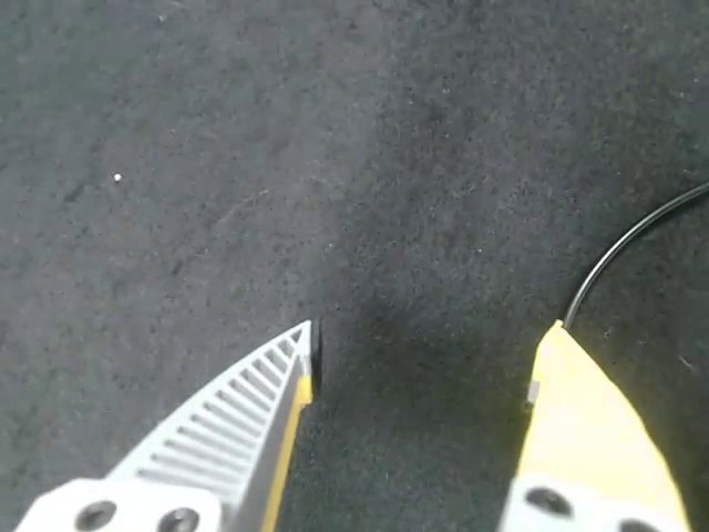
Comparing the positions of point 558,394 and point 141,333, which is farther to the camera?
point 141,333

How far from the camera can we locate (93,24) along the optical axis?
0.157 metres

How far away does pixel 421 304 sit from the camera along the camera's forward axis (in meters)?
0.154

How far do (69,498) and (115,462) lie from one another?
9.6 centimetres

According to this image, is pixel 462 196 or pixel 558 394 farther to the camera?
pixel 462 196

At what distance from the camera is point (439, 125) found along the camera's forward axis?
154 mm

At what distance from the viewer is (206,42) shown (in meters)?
0.156

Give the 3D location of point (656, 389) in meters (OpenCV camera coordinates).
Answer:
(0.095, 0.039, 0.154)

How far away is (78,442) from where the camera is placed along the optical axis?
0.517ft

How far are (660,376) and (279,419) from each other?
12.2 centimetres

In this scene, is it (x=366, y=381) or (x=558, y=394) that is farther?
(x=366, y=381)

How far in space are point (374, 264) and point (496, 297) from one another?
0.039 m

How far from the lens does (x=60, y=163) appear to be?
158 millimetres

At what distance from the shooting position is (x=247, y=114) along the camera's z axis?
0.156m

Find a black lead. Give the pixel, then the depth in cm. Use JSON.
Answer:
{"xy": [619, 244], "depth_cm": 15.3}

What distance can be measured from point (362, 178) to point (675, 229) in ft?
0.314

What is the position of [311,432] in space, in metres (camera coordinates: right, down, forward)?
(-0.009, 0.053, 0.156)

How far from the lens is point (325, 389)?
156mm
